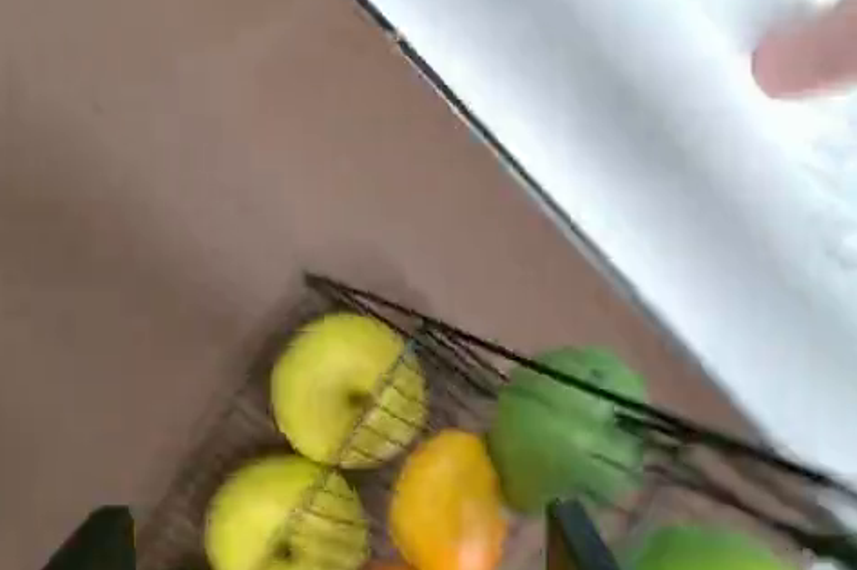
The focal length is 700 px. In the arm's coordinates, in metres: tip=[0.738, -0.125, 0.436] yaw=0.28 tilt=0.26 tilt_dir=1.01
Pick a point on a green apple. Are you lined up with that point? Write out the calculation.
Green apple: pixel (283, 520)
Where the gripper would land: (278, 366)
Offset right in the picture ≈ 0.002 m
Offset up in the picture ≈ -0.101 m
Picture right, in the arm's axes = (cos(yaw), sin(yaw)) = (cos(0.28), sin(0.28)) = (0.961, 0.276)
Picture up, in the arm's axes = (-sin(yaw), cos(yaw)) = (-0.276, 0.961)
Move = offset right × picture right + offset up × picture up = 0.002 × (0.961, 0.276) + (-0.101) × (-0.276, 0.961) = (0.030, -0.097) m
Goal = tip + move = (0.738, -0.125) + (0.030, -0.097) = (0.768, -0.222) m
Length of the move = √(0.030² + (-0.097)²) = 0.102 m
Lined up (within 0.02 m)? 0.102 ≥ 0.02, so no
